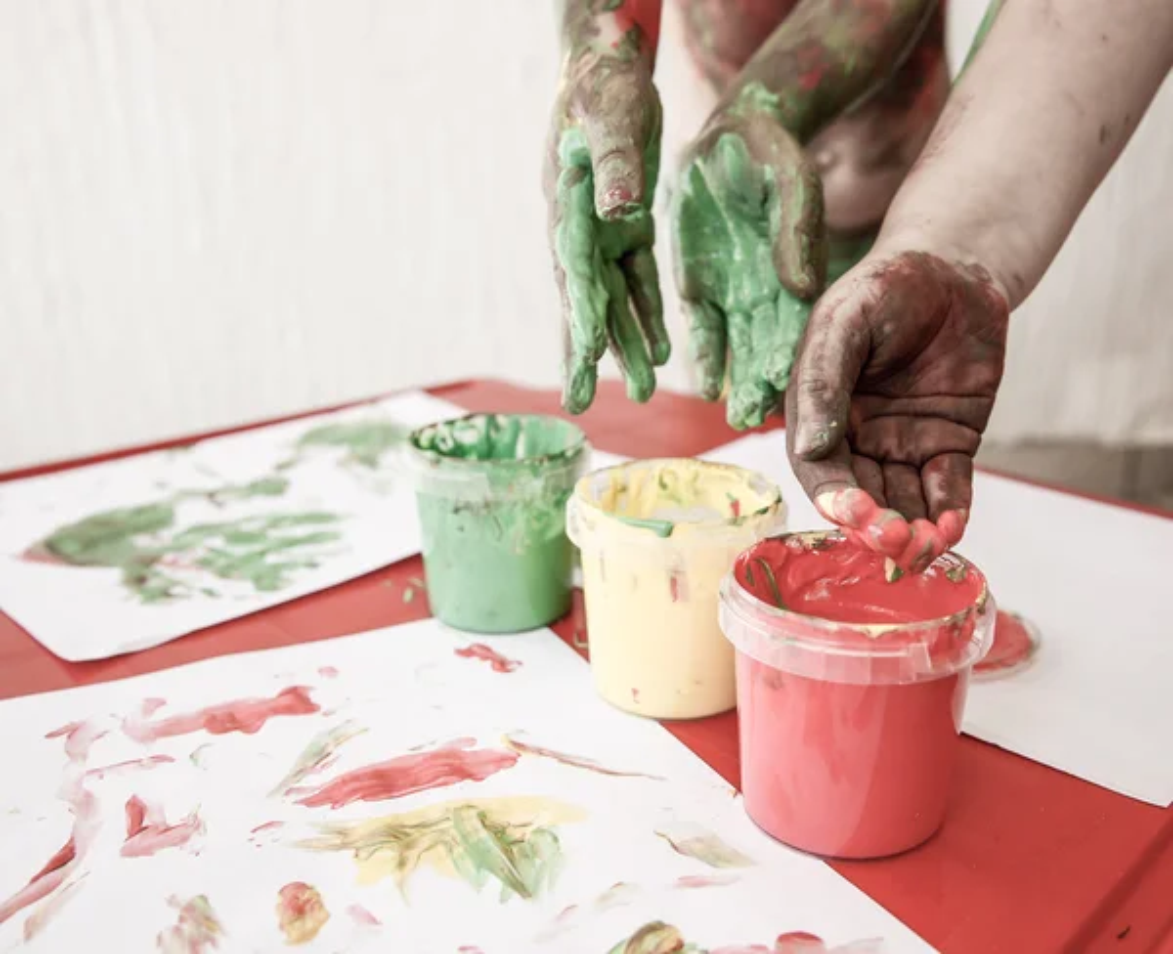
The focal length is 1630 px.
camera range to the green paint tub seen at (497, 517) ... 69.5 cm
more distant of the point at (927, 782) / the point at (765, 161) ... the point at (765, 161)
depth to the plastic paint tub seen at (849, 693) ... 54.2 cm
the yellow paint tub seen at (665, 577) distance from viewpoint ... 62.2 cm
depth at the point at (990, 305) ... 65.3 cm
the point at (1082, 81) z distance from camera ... 69.4 cm
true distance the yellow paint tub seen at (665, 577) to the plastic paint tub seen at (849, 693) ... 10.4 cm
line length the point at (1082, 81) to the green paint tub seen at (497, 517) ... 31.0 cm
